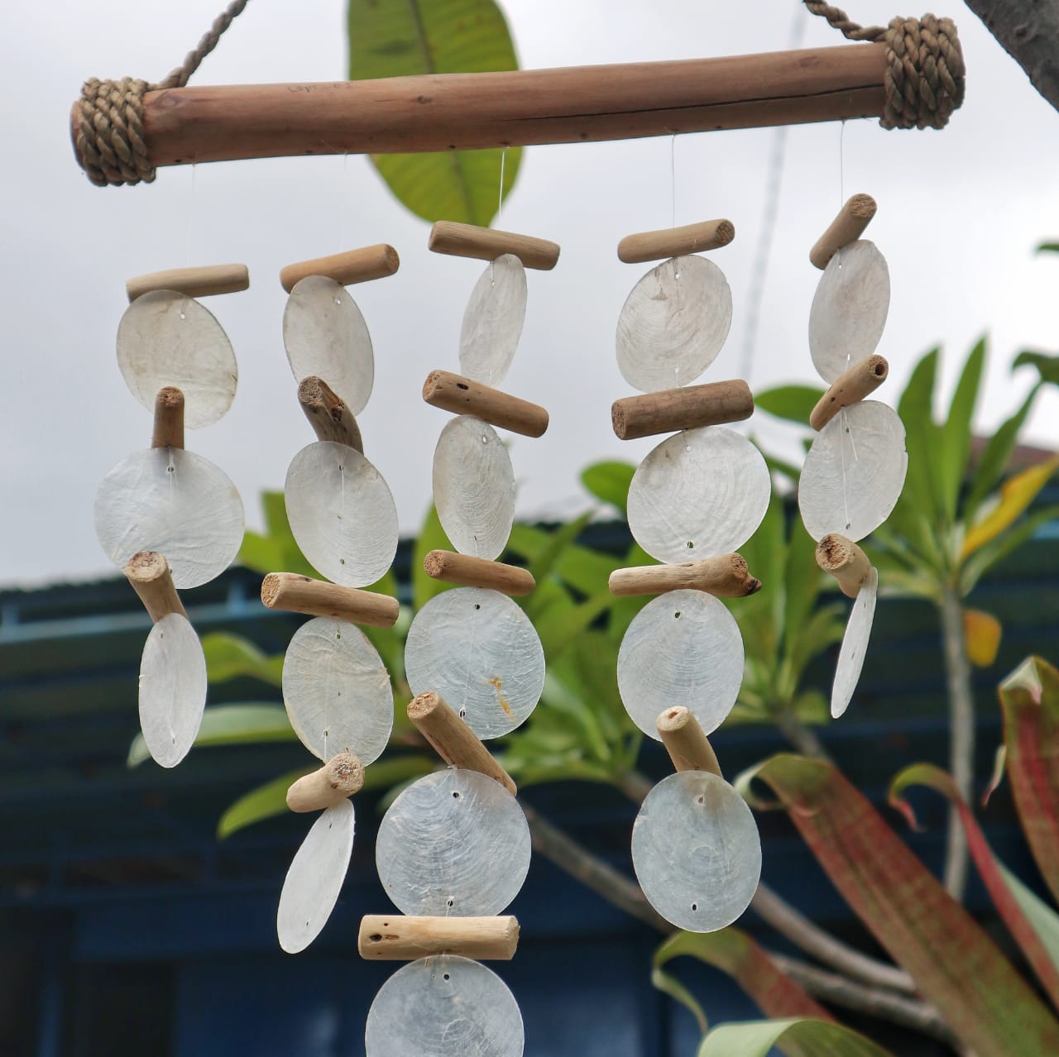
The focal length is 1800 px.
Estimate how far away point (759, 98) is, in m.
0.625
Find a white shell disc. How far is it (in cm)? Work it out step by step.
Position in the image: (696, 852)
Endpoints: (683, 771), (708, 930)
Span in the image = √((708 − 683)² + (930 − 771)²) = 161 px
Real span ≈ 5.1 cm
Distance = focal length × real span ÷ span in the image = 1800 × 5.1 ÷ 161 = 57.0 cm
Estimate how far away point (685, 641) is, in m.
0.591
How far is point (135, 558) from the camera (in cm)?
61.4
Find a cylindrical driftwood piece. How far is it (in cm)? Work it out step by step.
Position in the image: (438, 937)
Endpoints: (357, 937), (518, 937)
Span in the image = 518 − 357 = 161 px
Real span ≈ 5.1 cm
Distance = focal length × real span ÷ span in the image = 1800 × 5.1 ÷ 161 = 57.0 cm
